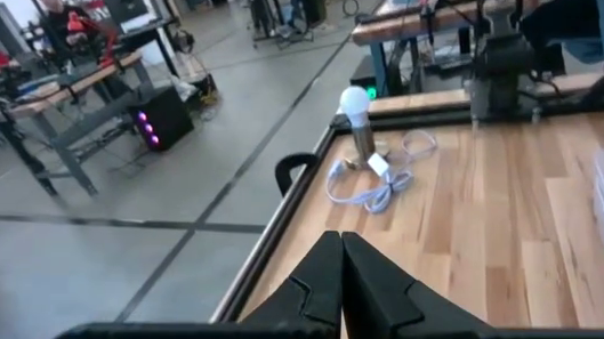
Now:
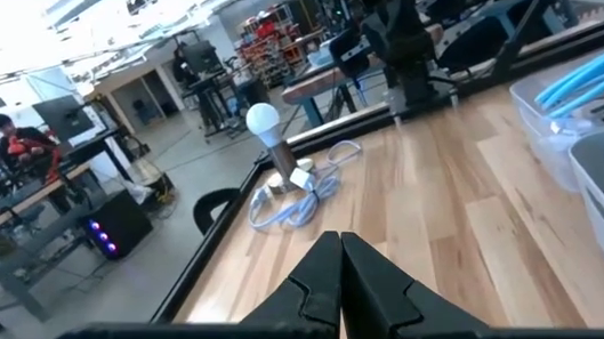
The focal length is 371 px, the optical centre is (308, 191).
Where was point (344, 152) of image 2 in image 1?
[419, 143]
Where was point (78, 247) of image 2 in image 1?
[124, 132]
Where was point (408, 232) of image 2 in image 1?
[469, 252]
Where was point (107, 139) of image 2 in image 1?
[160, 29]
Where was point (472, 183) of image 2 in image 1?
[532, 221]
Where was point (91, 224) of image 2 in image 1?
[139, 114]
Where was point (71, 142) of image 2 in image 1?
[124, 25]
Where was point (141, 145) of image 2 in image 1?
[187, 35]
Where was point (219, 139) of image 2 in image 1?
[267, 47]
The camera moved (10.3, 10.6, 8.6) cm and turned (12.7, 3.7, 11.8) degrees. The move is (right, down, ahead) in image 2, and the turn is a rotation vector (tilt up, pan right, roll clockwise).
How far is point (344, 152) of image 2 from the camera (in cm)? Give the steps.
Same point in image 1: (419, 143)
Lens distortion: small
Corrected for the turn = (419, 143) rotated by (-12.7, -3.7, -11.8) degrees = (389, 206)
Shift in y = 206 - 152 = 54 px
Pixels from centre = 206 - 191 = 15 px
Depth = (focal length * move down - pixels from centre * move ahead) / shift = (371 * 10.6 - 15 * 8.6) / 54 = (3932.6 - 129) / 54 = 3803.6 / 54 = 70.4 cm
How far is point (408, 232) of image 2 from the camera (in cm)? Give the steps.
Same point in image 1: (469, 252)
Lens distortion: small
Corrected for the turn = (469, 252) rotated by (-12.7, -3.7, -11.8) degrees = (467, 304)
Shift in y = 304 - 232 = 72 px
Pixels from centre = 304 - 191 = 113 px
Depth = (focal length * move down - pixels from centre * move ahead) / shift = (371 * 10.6 - 113 * 8.6) / 72 = (3932.6 - 971.8) / 72 = 2960.8 / 72 = 41.1 cm
